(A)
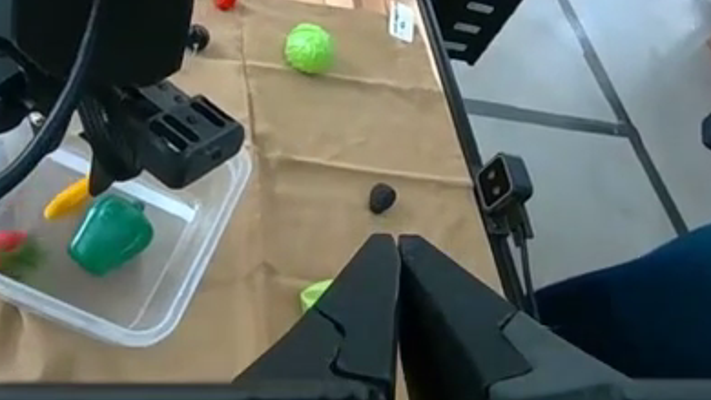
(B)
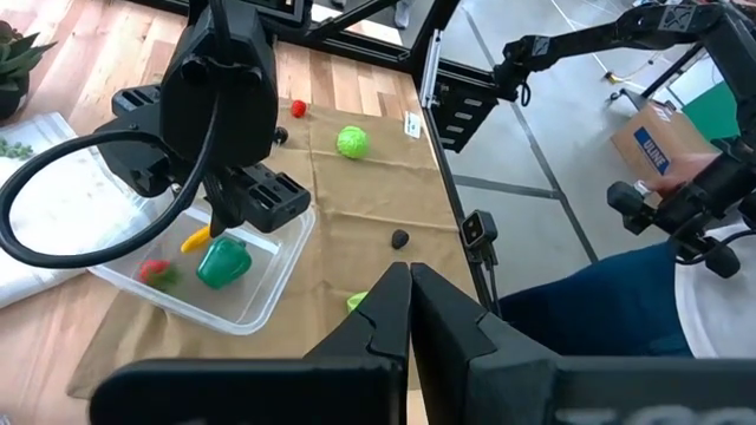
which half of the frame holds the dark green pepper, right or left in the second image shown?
Left.
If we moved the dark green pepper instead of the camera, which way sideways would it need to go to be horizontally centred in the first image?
Right.
